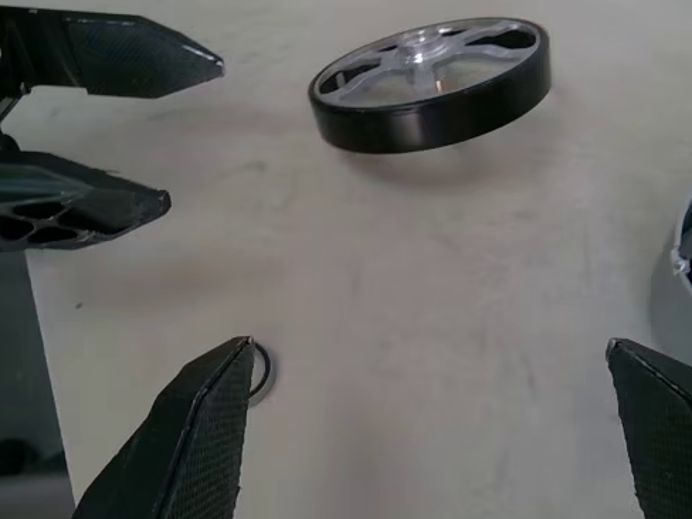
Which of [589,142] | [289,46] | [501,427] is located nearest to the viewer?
[501,427]

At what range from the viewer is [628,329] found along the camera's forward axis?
0.506ft

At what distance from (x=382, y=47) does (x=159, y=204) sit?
0.347 feet

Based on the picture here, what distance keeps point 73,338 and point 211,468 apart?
0.123 meters

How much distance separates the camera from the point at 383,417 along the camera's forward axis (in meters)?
0.153

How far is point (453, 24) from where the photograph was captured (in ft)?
0.664

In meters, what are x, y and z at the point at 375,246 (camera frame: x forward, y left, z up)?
(0.192, -0.010, 0.005)

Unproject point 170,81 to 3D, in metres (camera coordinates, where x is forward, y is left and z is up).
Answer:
(0.197, 0.060, 0.062)

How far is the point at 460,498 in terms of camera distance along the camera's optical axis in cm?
13.5

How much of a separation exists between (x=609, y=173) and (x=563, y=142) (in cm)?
2.2

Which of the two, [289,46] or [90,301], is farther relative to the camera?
[289,46]

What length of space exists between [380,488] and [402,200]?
102 mm

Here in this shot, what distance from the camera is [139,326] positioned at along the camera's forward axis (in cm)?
18.2

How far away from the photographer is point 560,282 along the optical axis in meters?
0.169

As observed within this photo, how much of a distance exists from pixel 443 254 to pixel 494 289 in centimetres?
2.1

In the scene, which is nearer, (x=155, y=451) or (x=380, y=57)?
(x=155, y=451)

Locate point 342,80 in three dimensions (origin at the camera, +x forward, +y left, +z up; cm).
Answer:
(20.8, 0.1, 6.6)

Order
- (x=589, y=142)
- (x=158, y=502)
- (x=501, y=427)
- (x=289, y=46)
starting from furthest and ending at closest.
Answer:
1. (x=289, y=46)
2. (x=589, y=142)
3. (x=501, y=427)
4. (x=158, y=502)

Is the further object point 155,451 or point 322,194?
point 322,194

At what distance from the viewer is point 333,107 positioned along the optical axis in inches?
7.07

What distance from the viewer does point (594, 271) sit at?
0.169 meters

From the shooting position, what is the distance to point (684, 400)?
0.076 metres

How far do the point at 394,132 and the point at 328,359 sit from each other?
7.1 centimetres
